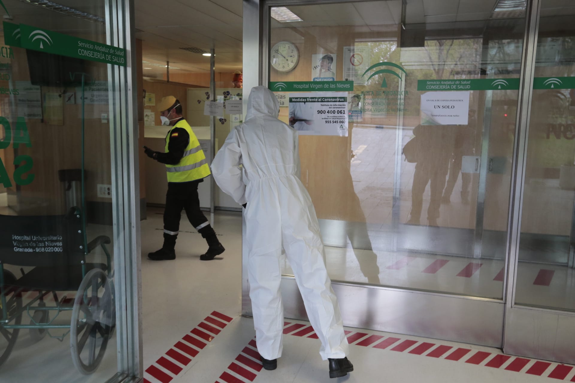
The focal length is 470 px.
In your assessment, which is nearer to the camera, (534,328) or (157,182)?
(534,328)

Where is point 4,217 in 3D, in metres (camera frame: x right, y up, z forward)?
(-1.14, -0.11, 1.89)

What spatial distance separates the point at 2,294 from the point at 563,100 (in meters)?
3.20

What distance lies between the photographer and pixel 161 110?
174 inches

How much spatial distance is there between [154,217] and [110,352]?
4419 mm

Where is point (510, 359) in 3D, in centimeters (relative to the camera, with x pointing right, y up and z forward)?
(132, -99, 277)

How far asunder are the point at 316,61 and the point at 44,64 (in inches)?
70.8

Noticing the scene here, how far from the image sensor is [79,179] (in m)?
2.04

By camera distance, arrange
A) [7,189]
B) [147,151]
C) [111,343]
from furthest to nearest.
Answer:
[147,151], [111,343], [7,189]

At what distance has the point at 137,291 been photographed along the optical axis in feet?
7.22

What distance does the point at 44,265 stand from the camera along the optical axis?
202 centimetres

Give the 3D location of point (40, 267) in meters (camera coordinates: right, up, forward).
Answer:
(-1.08, -0.33, 2.05)

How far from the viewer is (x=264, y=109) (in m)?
2.68

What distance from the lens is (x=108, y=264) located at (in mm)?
2131

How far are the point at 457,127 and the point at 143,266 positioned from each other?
119 inches

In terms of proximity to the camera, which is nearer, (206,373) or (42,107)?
(42,107)

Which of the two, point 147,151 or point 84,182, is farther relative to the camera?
point 147,151

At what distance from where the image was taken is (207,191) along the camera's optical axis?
677cm

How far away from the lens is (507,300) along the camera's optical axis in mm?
2824

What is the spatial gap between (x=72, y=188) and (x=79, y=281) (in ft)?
1.37

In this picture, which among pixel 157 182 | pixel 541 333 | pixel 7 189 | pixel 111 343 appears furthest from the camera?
pixel 157 182

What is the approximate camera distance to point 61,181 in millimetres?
2008

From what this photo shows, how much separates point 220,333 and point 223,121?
14.5 feet
